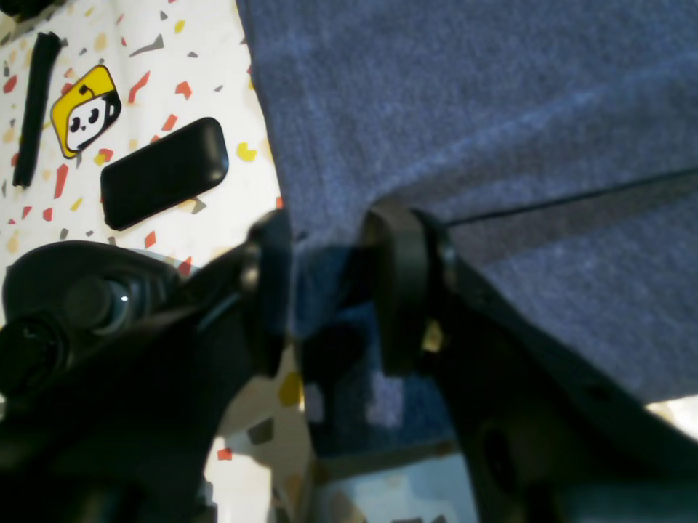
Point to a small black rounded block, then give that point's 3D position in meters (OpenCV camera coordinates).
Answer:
(164, 173), at (-0.091, -0.043, 0.193)

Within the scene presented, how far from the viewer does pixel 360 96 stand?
0.525 feet

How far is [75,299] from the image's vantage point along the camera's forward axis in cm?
13.0

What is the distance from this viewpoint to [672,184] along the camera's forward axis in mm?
112

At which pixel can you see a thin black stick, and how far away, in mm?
[33, 110], 249 mm

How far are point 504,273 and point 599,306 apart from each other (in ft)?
0.086

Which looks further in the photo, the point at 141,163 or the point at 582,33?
the point at 141,163

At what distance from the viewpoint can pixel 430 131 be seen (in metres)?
0.146

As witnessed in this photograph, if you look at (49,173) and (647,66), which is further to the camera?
(49,173)

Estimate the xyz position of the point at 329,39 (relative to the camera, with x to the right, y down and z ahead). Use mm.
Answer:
(-9, -96, 172)

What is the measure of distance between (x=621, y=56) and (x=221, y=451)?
0.651ft

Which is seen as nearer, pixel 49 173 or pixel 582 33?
pixel 582 33

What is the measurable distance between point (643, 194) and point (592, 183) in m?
0.014

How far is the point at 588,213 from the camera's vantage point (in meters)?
0.115

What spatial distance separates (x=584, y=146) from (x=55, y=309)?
0.184 meters

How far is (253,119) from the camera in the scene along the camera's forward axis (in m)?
0.182

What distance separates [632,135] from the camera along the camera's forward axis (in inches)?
4.64

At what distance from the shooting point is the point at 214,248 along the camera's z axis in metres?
0.175

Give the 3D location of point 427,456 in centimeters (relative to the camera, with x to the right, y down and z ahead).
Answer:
(2.5, 6.2, 12.5)
